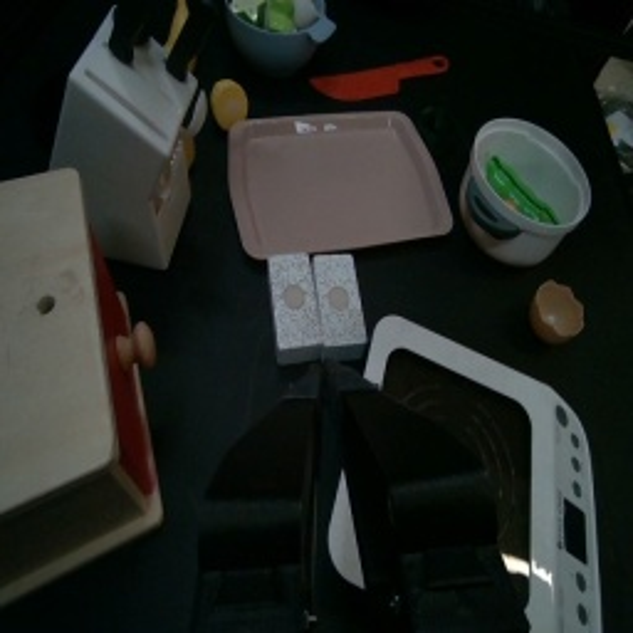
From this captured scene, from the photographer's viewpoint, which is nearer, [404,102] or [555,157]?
[555,157]

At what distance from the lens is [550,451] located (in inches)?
11.66

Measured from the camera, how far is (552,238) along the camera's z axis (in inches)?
15.37

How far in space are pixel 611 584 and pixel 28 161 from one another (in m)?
0.638

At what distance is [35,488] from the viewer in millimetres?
175

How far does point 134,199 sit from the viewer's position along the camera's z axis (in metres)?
0.319

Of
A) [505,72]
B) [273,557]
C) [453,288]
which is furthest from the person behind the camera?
[505,72]

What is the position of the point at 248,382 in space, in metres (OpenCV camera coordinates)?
(-0.060, 0.041, 0.337)

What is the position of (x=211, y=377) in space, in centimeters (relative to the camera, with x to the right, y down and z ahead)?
(-9.2, 3.8, 33.5)

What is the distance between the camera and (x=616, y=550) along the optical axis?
0.309m

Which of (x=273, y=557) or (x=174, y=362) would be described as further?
(x=174, y=362)

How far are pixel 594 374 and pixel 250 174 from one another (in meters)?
0.398

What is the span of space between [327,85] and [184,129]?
304 mm

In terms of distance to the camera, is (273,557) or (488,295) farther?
(488,295)

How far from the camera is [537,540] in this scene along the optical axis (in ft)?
0.875

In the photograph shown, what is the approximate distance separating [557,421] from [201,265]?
33.4 centimetres

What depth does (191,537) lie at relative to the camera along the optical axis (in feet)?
0.921

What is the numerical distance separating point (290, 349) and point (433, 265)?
7.25 inches

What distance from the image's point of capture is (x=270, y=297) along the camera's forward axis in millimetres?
361

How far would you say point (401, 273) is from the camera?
16.20 inches

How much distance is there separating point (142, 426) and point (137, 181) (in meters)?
0.146

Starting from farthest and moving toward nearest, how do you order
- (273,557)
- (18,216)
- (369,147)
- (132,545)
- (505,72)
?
(505,72), (369,147), (132,545), (18,216), (273,557)

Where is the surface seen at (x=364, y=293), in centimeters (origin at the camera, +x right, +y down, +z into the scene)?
(4.7, -2.0, 39.5)
